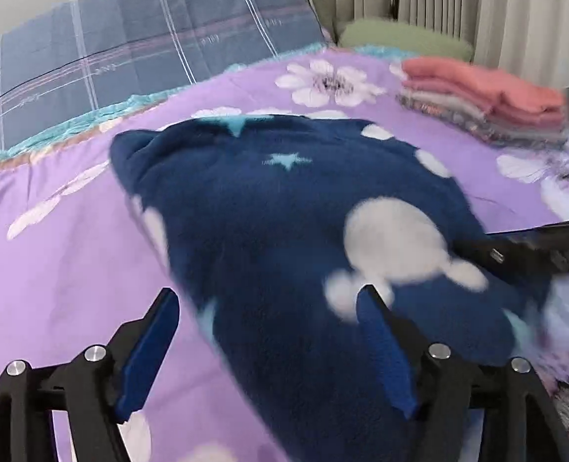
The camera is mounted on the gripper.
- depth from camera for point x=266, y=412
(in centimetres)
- About 10.8 centimetres
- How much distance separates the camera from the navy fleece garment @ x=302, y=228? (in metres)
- About 0.147 metres
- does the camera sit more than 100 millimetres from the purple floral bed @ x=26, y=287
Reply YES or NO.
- YES
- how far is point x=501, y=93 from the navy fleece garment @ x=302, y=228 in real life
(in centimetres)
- About 33.2 centimetres
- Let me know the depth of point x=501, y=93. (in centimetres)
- About 27.5 centimetres
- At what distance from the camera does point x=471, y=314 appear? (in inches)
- About 4.6 inches
